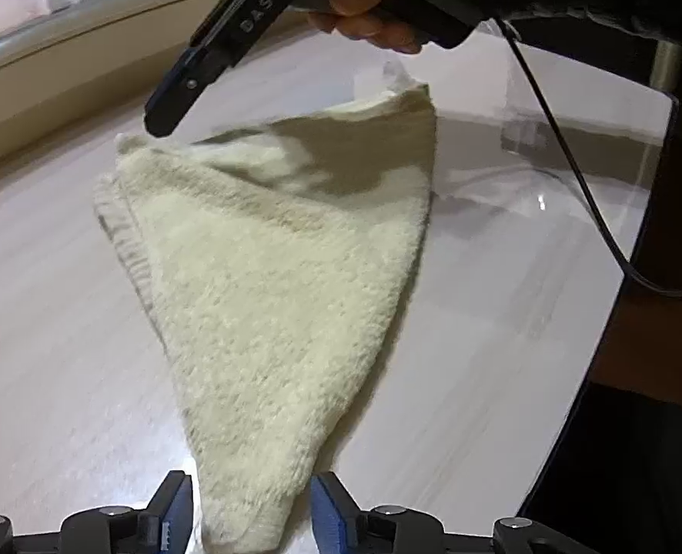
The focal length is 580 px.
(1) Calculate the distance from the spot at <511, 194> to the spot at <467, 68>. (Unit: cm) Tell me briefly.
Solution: Around 22.3 cm.
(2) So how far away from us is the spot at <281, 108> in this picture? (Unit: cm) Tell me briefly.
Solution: Close to 42.0 cm.
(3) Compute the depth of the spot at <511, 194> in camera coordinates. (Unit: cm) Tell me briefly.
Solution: Roughly 33.8 cm.
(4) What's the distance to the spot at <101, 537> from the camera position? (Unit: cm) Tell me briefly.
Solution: Close to 8.7 cm.
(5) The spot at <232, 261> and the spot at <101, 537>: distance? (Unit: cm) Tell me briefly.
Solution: My estimate is 18.4 cm.
